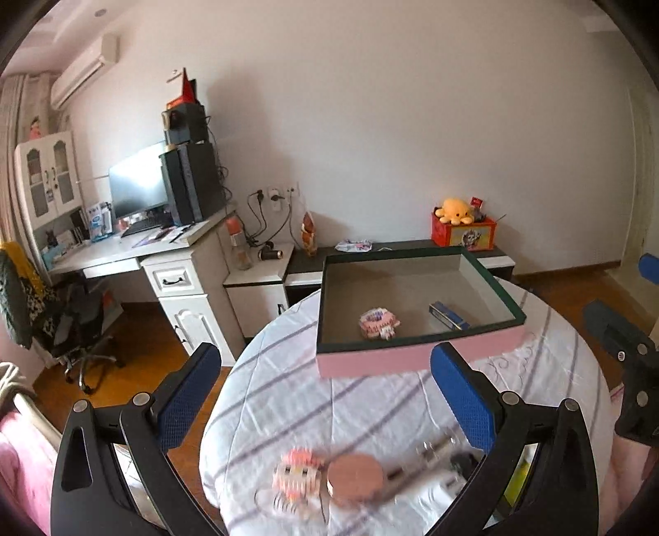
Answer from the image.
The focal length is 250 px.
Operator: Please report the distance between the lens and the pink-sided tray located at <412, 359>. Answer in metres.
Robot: roughly 0.274 m
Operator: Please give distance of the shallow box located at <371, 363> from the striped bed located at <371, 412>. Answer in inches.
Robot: roughly 2.3 in
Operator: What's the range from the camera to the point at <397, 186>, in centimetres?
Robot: roughly 125.4 cm
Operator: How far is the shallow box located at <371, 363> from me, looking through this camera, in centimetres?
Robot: roughly 27.9 cm
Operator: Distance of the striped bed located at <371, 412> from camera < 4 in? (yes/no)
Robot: no
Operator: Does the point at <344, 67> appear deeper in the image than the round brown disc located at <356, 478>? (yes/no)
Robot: yes
